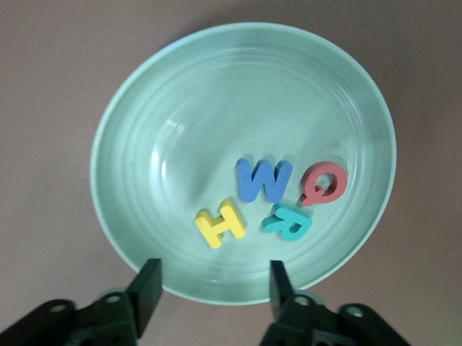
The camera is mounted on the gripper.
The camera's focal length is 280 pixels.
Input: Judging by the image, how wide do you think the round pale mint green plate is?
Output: 19.2 cm
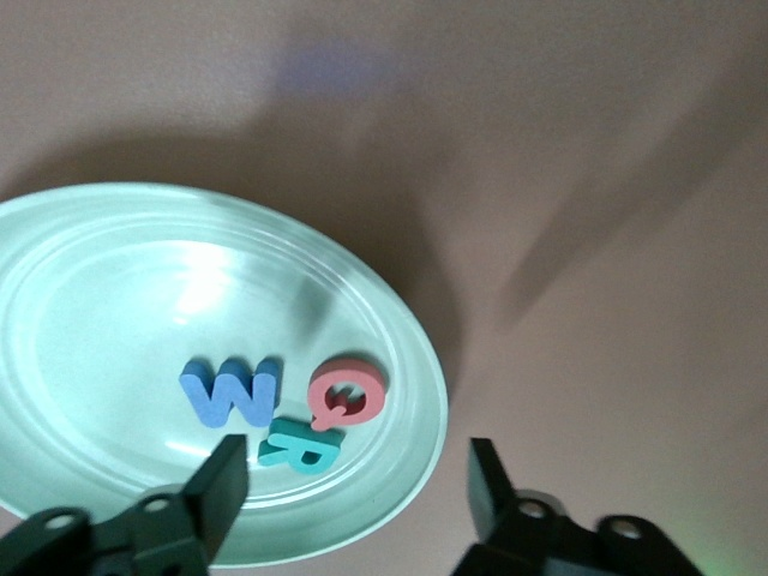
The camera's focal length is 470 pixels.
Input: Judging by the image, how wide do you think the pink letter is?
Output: 3.2 cm
